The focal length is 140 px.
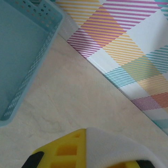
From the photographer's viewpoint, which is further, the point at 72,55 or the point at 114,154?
the point at 72,55

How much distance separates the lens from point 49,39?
1.047 ft

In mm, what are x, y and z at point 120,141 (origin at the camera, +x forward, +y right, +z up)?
(71, 19, -30)

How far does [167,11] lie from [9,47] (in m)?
0.354

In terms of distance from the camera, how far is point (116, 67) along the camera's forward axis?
0.451 metres

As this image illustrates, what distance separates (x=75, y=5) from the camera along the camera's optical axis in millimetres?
335

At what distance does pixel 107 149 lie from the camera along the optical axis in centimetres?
6.4

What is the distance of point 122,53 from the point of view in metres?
0.399

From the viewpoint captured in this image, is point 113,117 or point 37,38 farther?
point 113,117

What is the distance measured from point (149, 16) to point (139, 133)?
0.425 metres

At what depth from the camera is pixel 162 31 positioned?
1.014ft

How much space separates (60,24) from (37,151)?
31.9cm

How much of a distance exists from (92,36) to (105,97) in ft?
0.669

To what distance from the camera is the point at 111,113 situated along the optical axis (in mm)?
470

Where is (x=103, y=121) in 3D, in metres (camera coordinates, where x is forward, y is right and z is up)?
(0.441, 0.064, -0.121)

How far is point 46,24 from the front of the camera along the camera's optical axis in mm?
371

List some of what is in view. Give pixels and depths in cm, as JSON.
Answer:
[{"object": "white cloth", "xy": [112, 147], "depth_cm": 6.7}]

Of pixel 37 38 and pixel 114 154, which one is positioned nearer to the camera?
pixel 114 154
